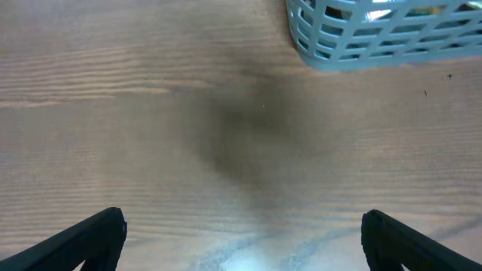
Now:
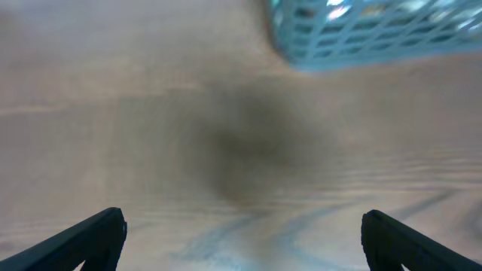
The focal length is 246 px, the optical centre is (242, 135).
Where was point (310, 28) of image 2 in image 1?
[341, 28]
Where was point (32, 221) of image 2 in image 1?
[30, 226]
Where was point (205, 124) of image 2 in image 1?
[213, 128]
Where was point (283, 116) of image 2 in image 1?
[299, 122]
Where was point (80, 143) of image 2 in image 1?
[77, 143]
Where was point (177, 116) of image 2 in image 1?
[182, 117]
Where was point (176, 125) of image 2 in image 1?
[181, 127]
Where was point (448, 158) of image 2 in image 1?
out of view
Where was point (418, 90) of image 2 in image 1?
[456, 98]
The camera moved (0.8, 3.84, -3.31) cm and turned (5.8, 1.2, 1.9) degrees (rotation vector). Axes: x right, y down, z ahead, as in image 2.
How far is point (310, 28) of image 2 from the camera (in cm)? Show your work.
In image 1: (341, 28)
Lens distortion: small
Without the rotation = (341, 28) rotated by (-5.8, -1.2, -1.9) degrees = (328, 54)
Parallax in y = 54 - 28 = 26 px
Pixels from centre = 54 - 135 = -81 px
Depth = (focal length * move down - pixels from centre * move ahead) / parallax = (246 * 3.84 - (-81) * (-3.31)) / 26 = (944.64 - 268.11) / 26 = 676.53 / 26 = 26.0 cm
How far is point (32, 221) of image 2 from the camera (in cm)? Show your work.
In image 1: (30, 226)
Lens distortion: small
Without the rotation = (30, 226) rotated by (-5.8, -1.2, -1.9) degrees = (14, 265)
Parallax in y = 265 - 221 = 44 px
Pixels from centre = 265 - 135 = 130 px
Depth = (focal length * move down - pixels from centre * move ahead) / parallax = (246 * 3.84 - 130 * (-3.31)) / 44 = (944.64 - (-430.3)) / 44 = 1374.94 / 44 = 31.2 cm
